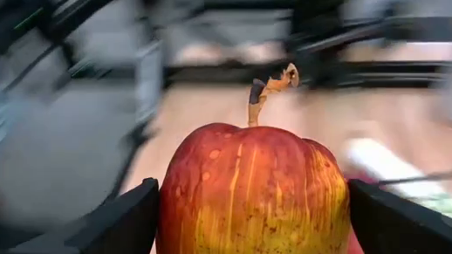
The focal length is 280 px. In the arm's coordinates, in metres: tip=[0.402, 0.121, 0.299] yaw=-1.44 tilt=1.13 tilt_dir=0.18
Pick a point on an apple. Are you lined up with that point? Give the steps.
Apple: at (253, 214)
Spot straight below the gripper: (257, 189)
Error right in the image ~ -0.003 m
Error up in the image ~ -0.021 m
Image right, in the arm's axes = (cos(yaw), sin(yaw)) = (cos(-1.44), sin(-1.44)) = (0.130, -0.991)
Image up, in the arm's axes = (-sin(yaw), cos(yaw)) = (0.991, 0.130)
Move = error right * image right + error up * image up = -0.003 * (0.130, -0.991) + (-0.021) * (0.991, 0.130) = (-0.021, 0.000) m
Goal = tip + move = (0.402, 0.121) + (-0.021, 0.000) = (0.381, 0.121) m
Length of the move = sqrt((-0.021)**2 + 0.000**2) = 0.021 m
Lined up (within 0.02 m)? 0.021 >= 0.02, so no
